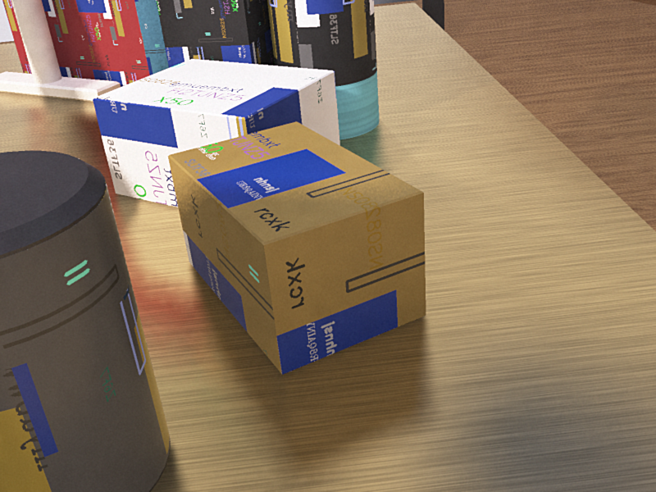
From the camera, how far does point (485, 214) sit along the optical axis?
1.327 ft

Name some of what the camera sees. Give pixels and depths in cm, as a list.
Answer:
- box (302, 240): 27.2 cm

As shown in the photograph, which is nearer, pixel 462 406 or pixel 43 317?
pixel 43 317

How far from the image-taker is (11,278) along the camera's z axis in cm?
18.1

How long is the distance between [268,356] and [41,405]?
0.386 ft

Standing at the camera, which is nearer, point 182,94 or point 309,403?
point 309,403

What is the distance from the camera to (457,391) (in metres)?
0.277

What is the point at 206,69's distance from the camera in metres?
0.480

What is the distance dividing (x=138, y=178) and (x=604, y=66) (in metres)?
3.100

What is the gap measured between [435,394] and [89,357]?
134 mm

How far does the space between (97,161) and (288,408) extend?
323mm

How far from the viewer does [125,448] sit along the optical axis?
0.224 metres

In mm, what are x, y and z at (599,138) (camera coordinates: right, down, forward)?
(923, -363, 2430)

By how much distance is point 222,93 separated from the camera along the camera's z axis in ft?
1.403

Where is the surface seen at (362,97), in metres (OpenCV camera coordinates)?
(0.025, -0.108, 0.521)

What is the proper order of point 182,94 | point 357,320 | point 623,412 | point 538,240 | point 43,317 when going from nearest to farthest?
point 43,317 < point 623,412 < point 357,320 < point 538,240 < point 182,94

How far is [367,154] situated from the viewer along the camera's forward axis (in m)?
0.498

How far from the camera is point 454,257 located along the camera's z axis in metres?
0.366
